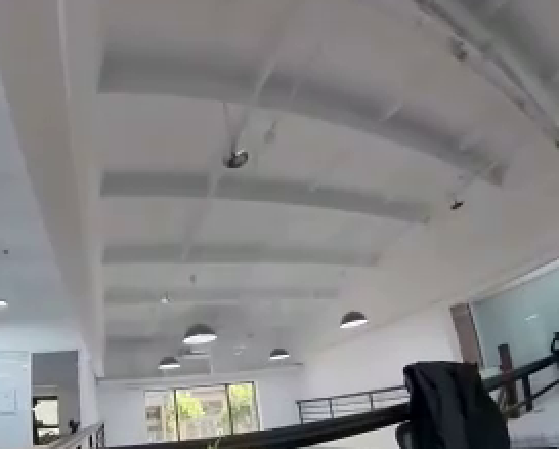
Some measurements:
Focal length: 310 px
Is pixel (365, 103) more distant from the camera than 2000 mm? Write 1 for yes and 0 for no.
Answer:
1
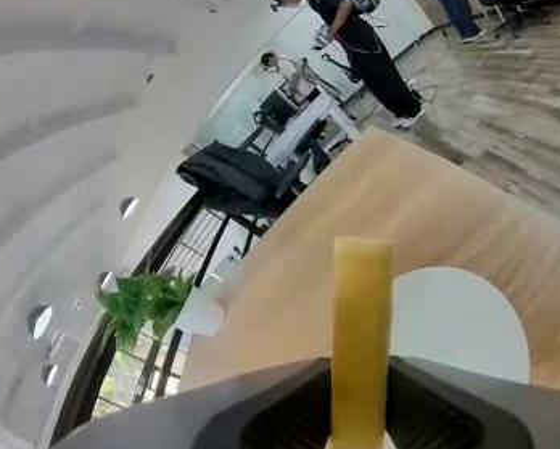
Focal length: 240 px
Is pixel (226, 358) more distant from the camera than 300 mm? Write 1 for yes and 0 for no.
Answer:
1
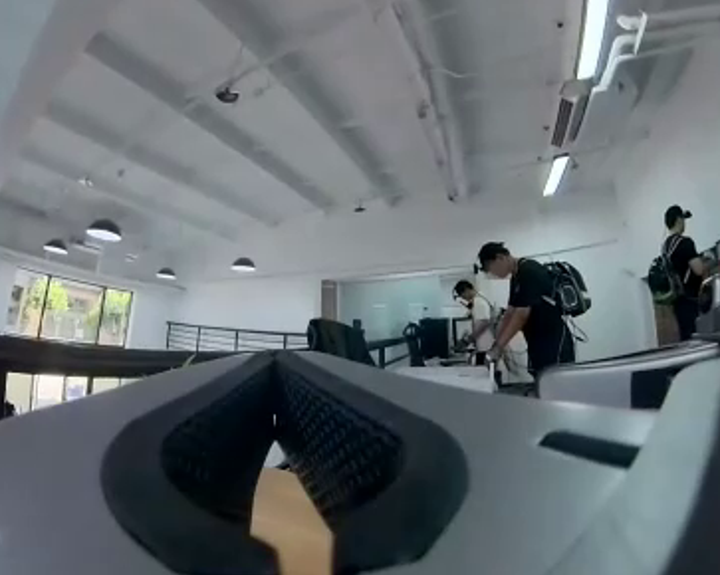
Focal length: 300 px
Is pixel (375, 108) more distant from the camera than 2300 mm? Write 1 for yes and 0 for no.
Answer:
1
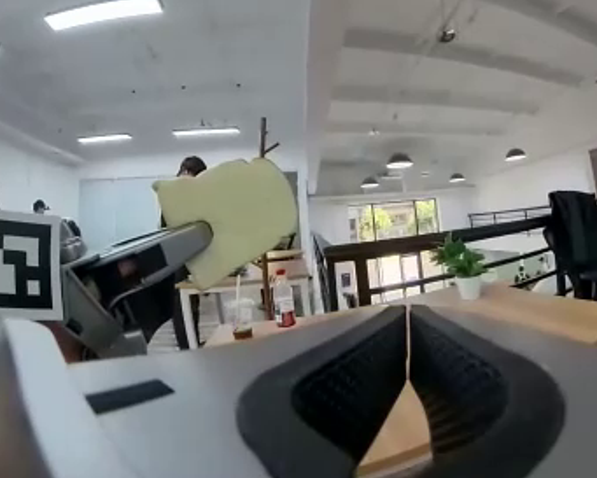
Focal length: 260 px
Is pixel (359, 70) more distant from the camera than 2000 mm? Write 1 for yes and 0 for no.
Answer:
1
